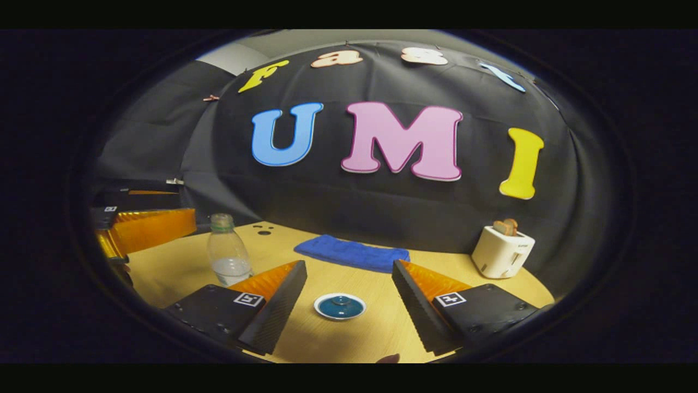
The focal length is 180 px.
Question: Which is nearer in depth, the spot at pixel (373, 181) or the bottle at pixel (227, 251)?
Answer: the bottle at pixel (227, 251)

Question: So how far away from us is the spot at pixel (288, 298) in this picture?
Answer: roughly 98 mm

Question: Does the folded blue towel at pixel (351, 251) appear deeper in the image than the spot at pixel (206, 212)? Write 1 for yes and 0 for no.
Answer: 0

Question: What is the true 3D distance from the folded blue towel at pixel (351, 251) to the bottle at pixel (227, 251)?
Answer: roughly 396 mm

Question: Where along the depth axis is the spot at pixel (372, 164), counting from the camera?
Answer: roughly 560 mm

